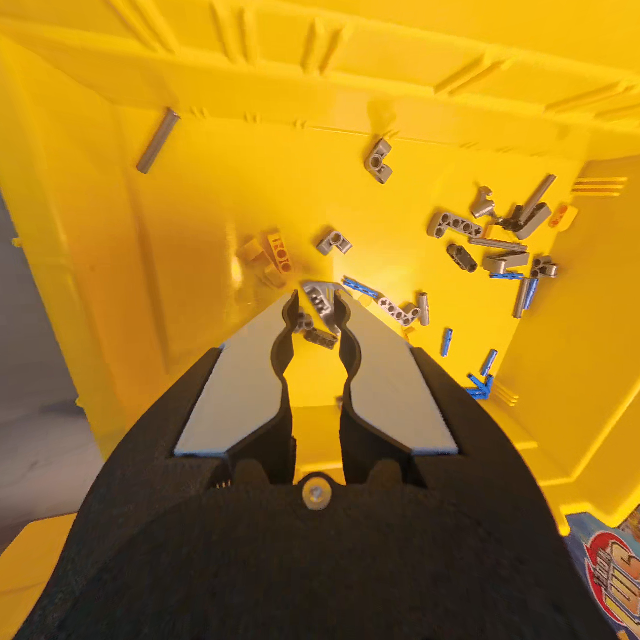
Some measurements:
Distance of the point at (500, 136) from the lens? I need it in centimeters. 12.9
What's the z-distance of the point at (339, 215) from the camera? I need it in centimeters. 15.4
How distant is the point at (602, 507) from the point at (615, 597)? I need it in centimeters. 9.1
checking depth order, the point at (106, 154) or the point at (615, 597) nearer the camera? point at (106, 154)
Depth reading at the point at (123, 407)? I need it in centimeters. 13.2
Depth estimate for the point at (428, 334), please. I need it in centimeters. 19.9
